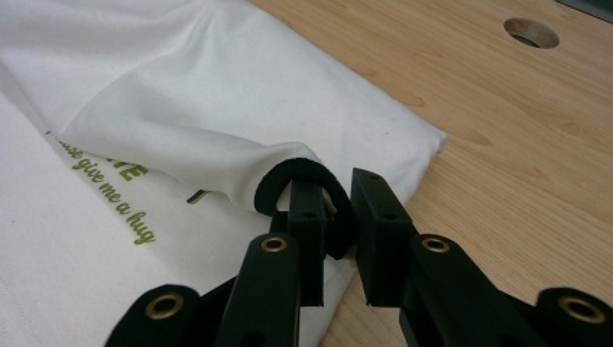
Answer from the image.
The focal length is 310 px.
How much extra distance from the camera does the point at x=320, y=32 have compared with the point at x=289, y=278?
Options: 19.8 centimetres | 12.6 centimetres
19.8 centimetres

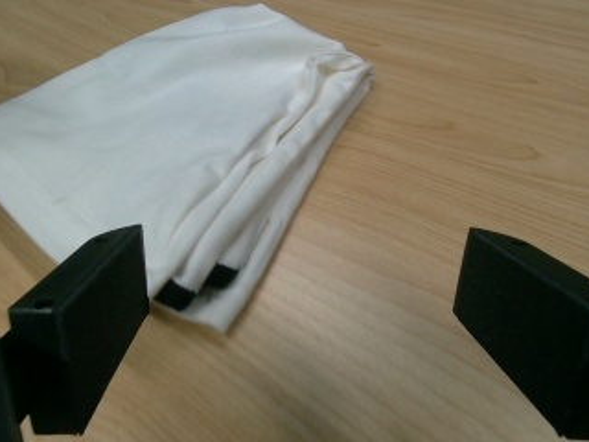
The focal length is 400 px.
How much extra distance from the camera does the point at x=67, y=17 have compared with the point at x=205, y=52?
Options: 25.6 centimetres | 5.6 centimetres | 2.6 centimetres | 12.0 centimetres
12.0 centimetres

